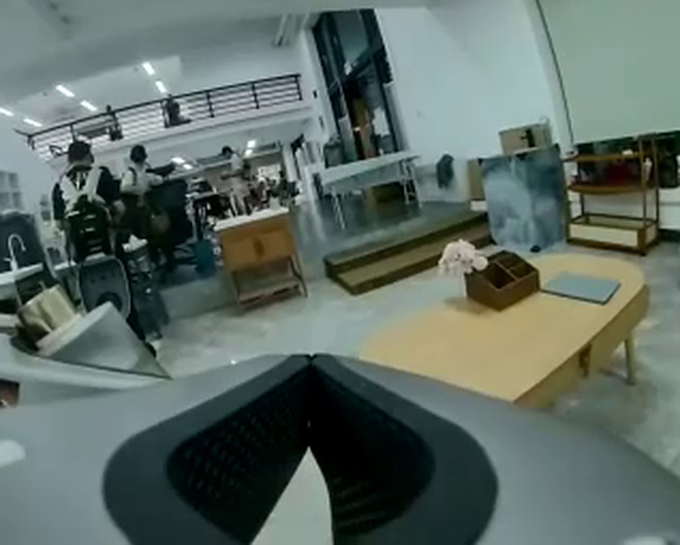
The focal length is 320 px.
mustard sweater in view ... no
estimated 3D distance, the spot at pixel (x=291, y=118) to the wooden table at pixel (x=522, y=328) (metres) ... 4.32
